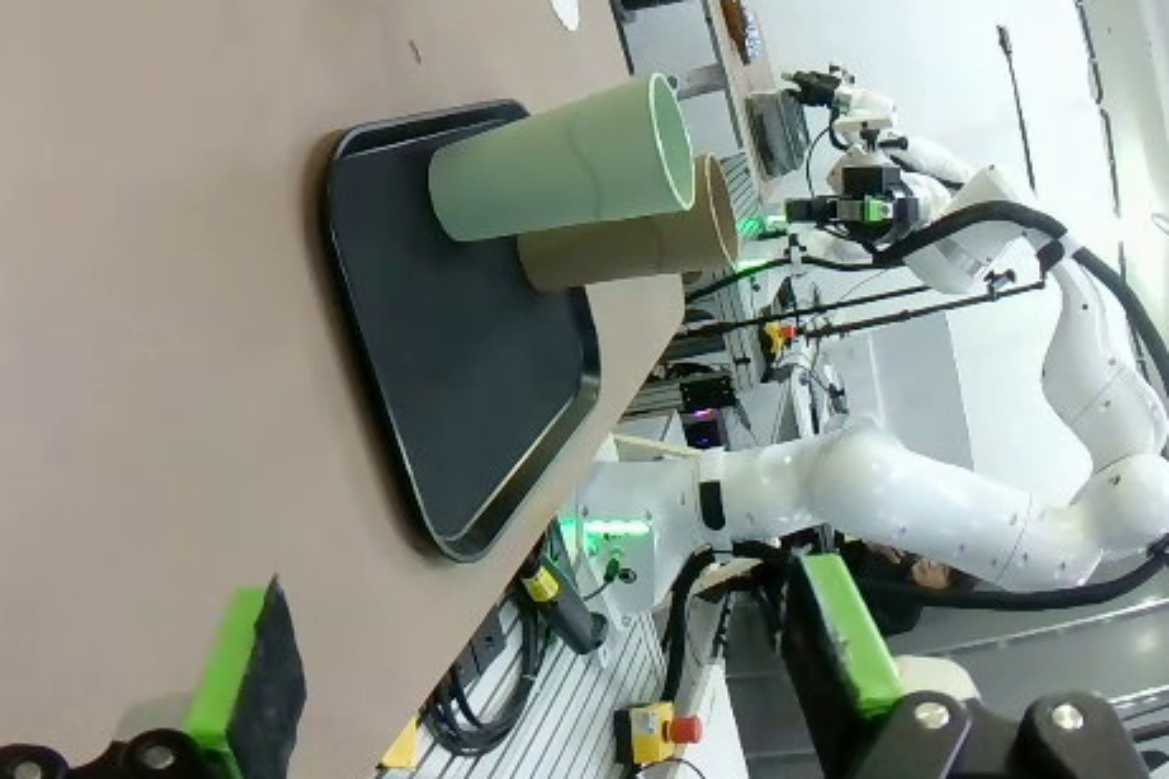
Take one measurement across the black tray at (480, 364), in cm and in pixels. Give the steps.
True size ≈ 26.2 cm
Edge pixels: (404, 120), (525, 494)
Size in pixels = √((525 − 404)² + (494 − 120)²) = 393 px
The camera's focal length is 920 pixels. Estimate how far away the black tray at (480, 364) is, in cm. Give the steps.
Distance from the camera = focal length × true size / size in pixels = 920 × 26.2 / 393 = 61.3 cm
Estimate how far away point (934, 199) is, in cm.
102.5
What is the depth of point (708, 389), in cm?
274.9
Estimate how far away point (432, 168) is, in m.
0.589
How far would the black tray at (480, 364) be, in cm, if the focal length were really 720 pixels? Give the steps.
Distance from the camera = focal length × true size / size in pixels = 720 × 26.2 / 393 = 48.0 cm
